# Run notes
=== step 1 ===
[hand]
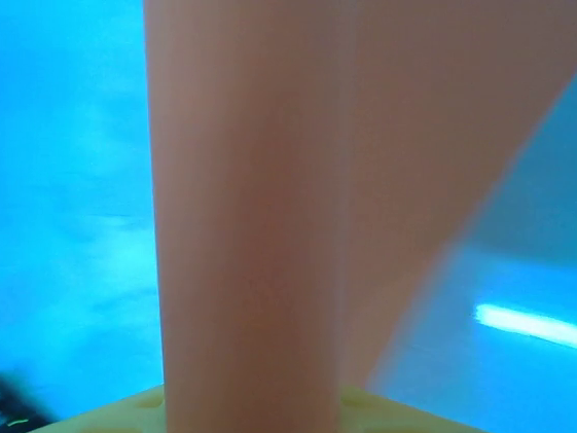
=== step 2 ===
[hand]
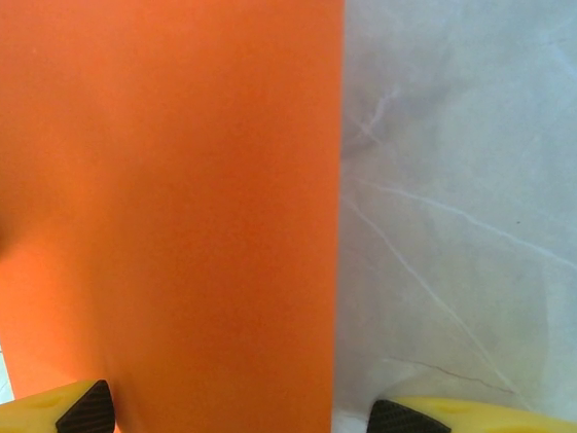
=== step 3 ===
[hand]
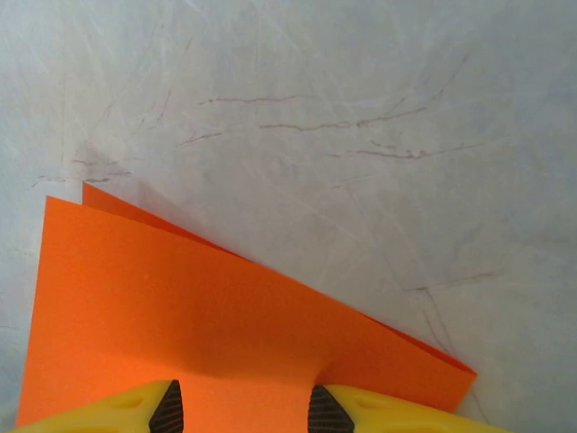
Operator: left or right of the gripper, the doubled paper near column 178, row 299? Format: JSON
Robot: {"estimate": "left"}
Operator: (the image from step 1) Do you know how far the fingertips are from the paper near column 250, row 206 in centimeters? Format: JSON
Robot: {"estimate_cm": 5.9}
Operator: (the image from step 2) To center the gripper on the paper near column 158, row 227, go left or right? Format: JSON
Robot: {"estimate": "left"}
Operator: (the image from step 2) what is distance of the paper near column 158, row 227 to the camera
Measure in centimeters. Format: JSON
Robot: {"estimate_cm": 7.5}
